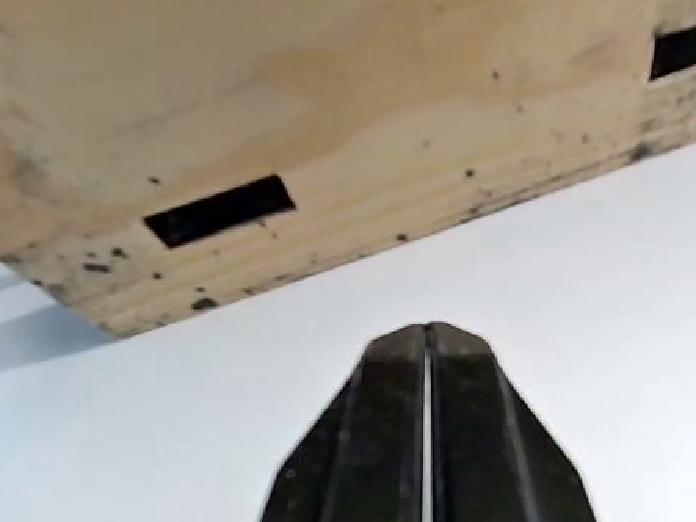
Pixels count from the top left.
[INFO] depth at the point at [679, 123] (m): 0.14
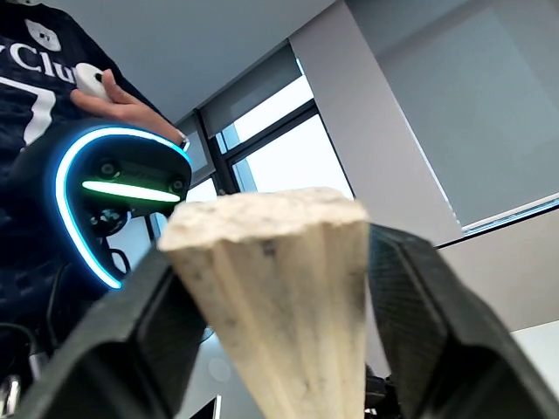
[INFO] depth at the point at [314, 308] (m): 0.07
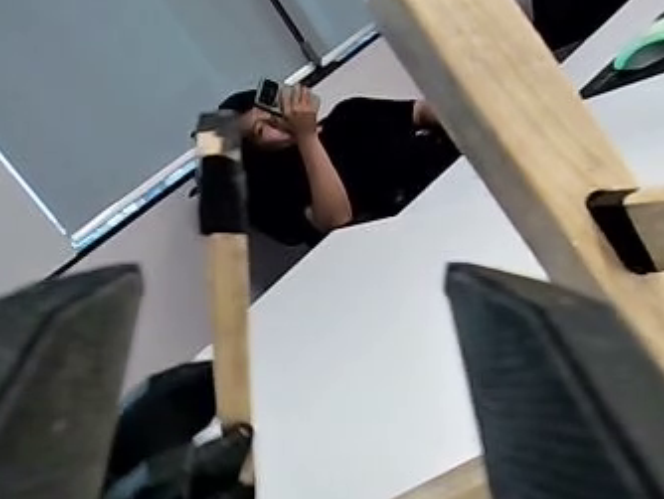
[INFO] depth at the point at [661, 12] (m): 0.96
